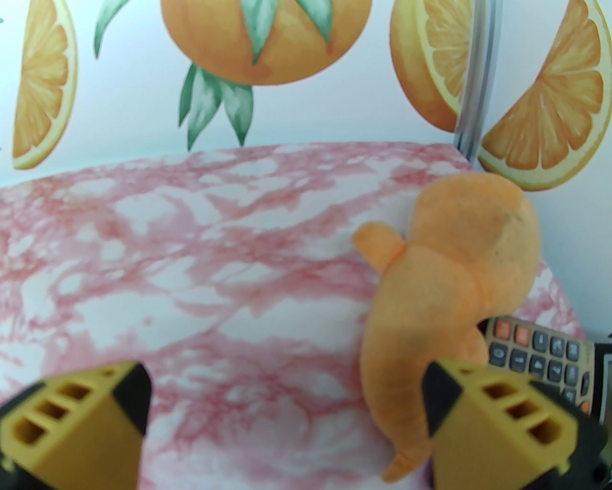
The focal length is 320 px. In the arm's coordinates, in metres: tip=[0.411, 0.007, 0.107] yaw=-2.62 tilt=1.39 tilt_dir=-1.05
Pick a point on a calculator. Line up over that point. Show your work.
Calculator: at (539, 350)
Where the gripper would land: (294, 451)
Gap right in the image ~ 0.184 m
Gap up in the image ~ 0.033 m
Image right, in the arm's axes = (cos(yaw), sin(yaw)) = (cos(-2.62), sin(-2.62)) = (-0.867, -0.498)
Image up, in the arm's axes = (-sin(yaw), cos(yaw)) = (0.498, -0.867)
Move = gap right * image right + gap up * image up = 0.184 * (-0.867, -0.498) + 0.033 * (0.498, -0.867) = (-0.143, -0.120) m
Goal = tip + move = (0.411, 0.007) + (-0.143, -0.120) = (0.268, -0.113) m
Distance to move = sqrt((-0.143)**2 + (-0.120)**2) = 0.187 m
Lined up before the move (within 0.02 m)? 0.187 >= 0.02, so no
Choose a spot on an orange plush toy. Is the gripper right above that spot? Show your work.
Orange plush toy: at (449, 286)
Where the gripper would land: (294, 451)
Gap right in the image ~ 0.089 m
Gap up in the image ~ 0.067 m
Image right, in the arm's axes = (cos(yaw), sin(yaw)) = (cos(-2.62), sin(-2.62)) = (-0.867, -0.498)
Image up, in the arm's axes = (-sin(yaw), cos(yaw)) = (0.498, -0.867)
Move = gap right * image right + gap up * image up = 0.089 * (-0.867, -0.498) + 0.067 * (0.498, -0.867) = (-0.044, -0.102) m
Goal = tip + move = (0.411, 0.007) + (-0.044, -0.102) = (0.367, -0.095) m
Distance to move = sqrt((-0.044)**2 + (-0.102)**2) = 0.111 m
Lined up (within 0.02 m)? 0.111 >= 0.02, so no
